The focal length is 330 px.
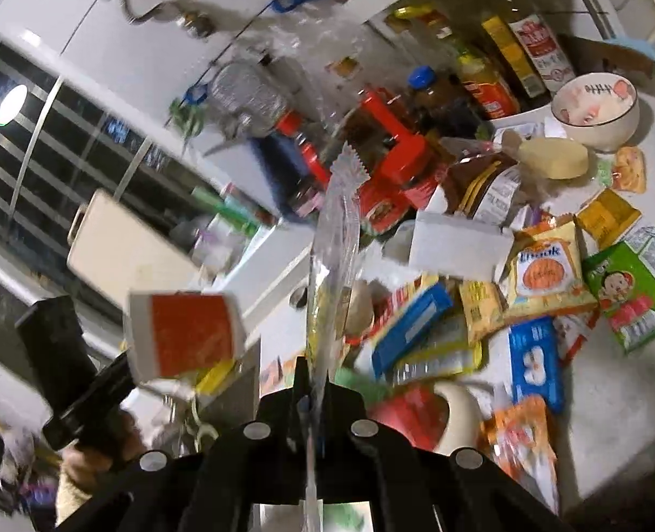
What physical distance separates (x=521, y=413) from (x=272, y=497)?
0.220 metres

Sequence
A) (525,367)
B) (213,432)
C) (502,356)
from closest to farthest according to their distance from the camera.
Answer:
1. (525,367)
2. (502,356)
3. (213,432)

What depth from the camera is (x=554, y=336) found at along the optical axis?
0.227 m

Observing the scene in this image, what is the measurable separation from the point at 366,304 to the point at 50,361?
0.372m

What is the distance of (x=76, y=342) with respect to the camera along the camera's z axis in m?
0.221

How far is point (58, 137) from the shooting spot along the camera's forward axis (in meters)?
0.706

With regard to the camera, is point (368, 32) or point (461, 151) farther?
point (368, 32)

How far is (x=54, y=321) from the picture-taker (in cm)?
19.5

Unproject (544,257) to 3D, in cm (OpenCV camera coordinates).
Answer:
(20.9, -1.1, 27.1)

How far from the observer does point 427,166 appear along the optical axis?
41.8cm

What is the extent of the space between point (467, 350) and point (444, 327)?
44 mm

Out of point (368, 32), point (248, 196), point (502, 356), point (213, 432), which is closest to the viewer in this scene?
point (502, 356)

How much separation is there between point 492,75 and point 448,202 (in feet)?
0.836

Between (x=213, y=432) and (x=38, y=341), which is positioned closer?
(x=38, y=341)

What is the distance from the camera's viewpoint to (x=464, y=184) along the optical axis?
1.048 ft

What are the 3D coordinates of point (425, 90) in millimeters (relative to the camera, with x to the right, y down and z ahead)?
(143, -255, 419)

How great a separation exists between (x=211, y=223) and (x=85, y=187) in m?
0.510

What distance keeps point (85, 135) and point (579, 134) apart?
111.3 centimetres

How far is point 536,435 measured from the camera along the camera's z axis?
7.27 inches

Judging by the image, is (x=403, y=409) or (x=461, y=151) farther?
(x=461, y=151)

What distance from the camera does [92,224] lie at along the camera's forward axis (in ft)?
2.375

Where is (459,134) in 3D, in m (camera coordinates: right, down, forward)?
(0.198, -0.197, 0.441)

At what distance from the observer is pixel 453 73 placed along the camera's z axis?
0.419 meters
